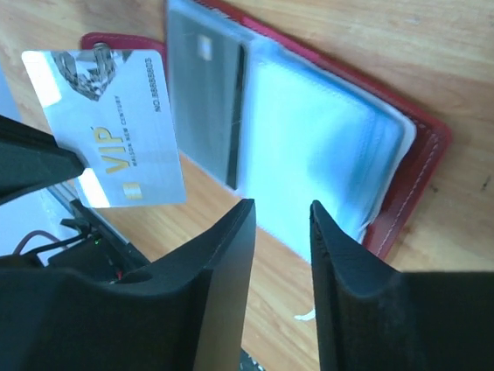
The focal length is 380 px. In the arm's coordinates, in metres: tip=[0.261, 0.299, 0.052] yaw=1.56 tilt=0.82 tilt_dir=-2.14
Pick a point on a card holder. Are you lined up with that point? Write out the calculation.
Card holder: at (430, 132)
Where the gripper would land if lowered vertically: (312, 188)
Gap right in the image ≈ 0.044 m
Gap up in the image ≈ 0.036 m
Image right, in the arm's axes = (cos(yaw), sin(yaw)) = (cos(1.56), sin(1.56)) = (0.011, 1.000)
Image up, in the arm's axes = (-sin(yaw), cos(yaw)) = (-1.000, 0.011)
Move = gap right × image right + gap up × image up = 0.044 × (0.011, 1.000) + 0.036 × (-1.000, 0.011) = (-0.036, 0.044) m
Goal = tip + move = (0.261, 0.299) + (-0.036, 0.044) = (0.225, 0.343) m
Distance to move = √((-0.036)² + 0.044²) = 0.057 m
Lined up (within 0.02 m)? 0.057 ≥ 0.02, so no
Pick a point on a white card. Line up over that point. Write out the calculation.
White card: at (100, 88)
Where the gripper would land if lowered vertically: (312, 188)
Gap right in the image ≈ -0.074 m
Gap up in the image ≈ 0.040 m
Image right, in the arm's axes = (cos(yaw), sin(yaw)) = (cos(1.56), sin(1.56)) = (0.011, 1.000)
Image up, in the arm's axes = (-sin(yaw), cos(yaw)) = (-1.000, 0.011)
Move = gap right × image right + gap up × image up = -0.074 × (0.011, 1.000) + 0.040 × (-1.000, 0.011) = (-0.041, -0.074) m
Goal = tip + move = (0.261, 0.299) + (-0.041, -0.074) = (0.220, 0.225) m
Distance to move = √((-0.041)² + (-0.074)²) = 0.085 m
Lined up already (within 0.02 m)? 0.085 ≥ 0.02, so no
